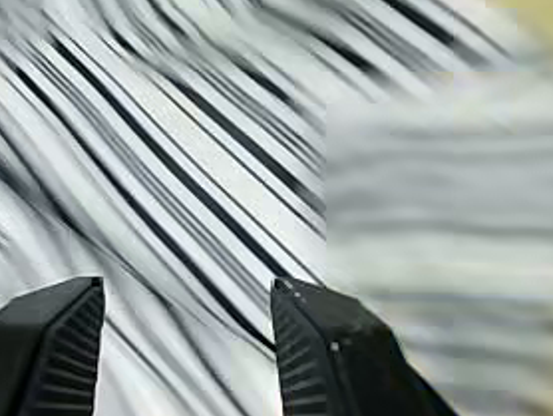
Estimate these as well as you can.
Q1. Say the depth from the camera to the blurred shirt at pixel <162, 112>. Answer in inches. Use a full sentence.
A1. The distance between the lens and the blurred shirt at pixel <162, 112> is 7.5 inches.

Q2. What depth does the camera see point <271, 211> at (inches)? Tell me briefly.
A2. The camera is separated from point <271, 211> by 6.7 inches.

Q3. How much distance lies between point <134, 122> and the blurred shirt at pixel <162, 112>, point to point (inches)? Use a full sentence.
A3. The distance from point <134, 122> to the blurred shirt at pixel <162, 112> is 0.4 inches.

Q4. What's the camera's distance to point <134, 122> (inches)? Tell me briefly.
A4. Point <134, 122> is at a depth of 7.5 inches.

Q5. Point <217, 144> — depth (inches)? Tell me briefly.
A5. The range from the camera to point <217, 144> is 7.1 inches.

